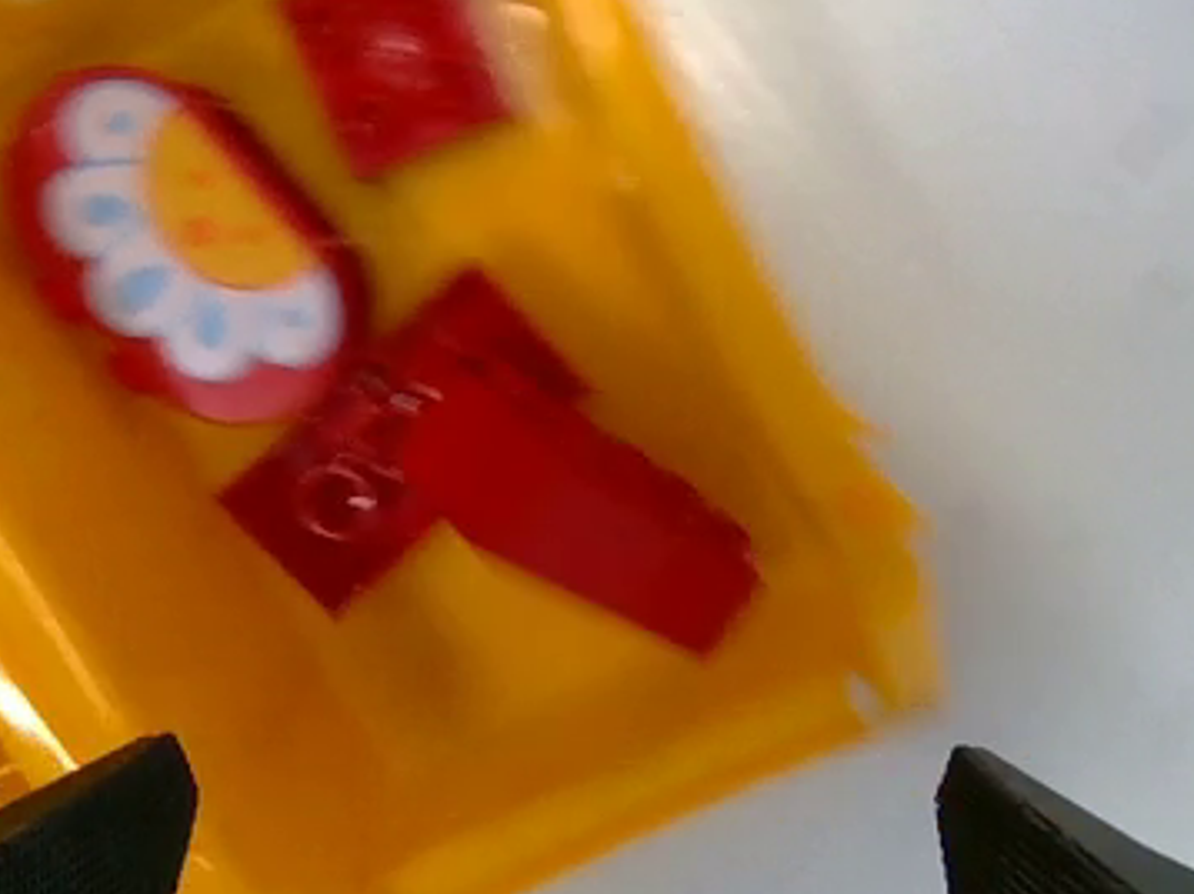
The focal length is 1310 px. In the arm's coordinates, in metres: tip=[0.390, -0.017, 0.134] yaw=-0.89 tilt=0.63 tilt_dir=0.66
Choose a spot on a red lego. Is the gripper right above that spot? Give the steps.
Red lego: pixel (391, 45)
Spot straight below the gripper: (578, 592)
Error right in the picture ~ -0.035 m
Error up in the picture ~ 0.095 m
Picture right, in the arm's axes = (cos(yaw), sin(yaw)) = (cos(-0.89), sin(-0.89)) = (0.629, -0.777)
Picture up, in the arm's axes = (-sin(yaw), cos(yaw)) = (0.777, 0.629)
Move = error right * picture right + error up * picture up = -0.035 * (0.629, -0.777) + 0.095 * (0.777, 0.629) = (0.052, 0.087) m
New position = tip + move = (0.390, -0.017) + (0.052, 0.087) = (0.442, 0.070) m
Distance to move = sqrt(0.052**2 + 0.087**2) = 0.101 m
Lined up (within 0.02 m)? 0.101 >= 0.02, so no
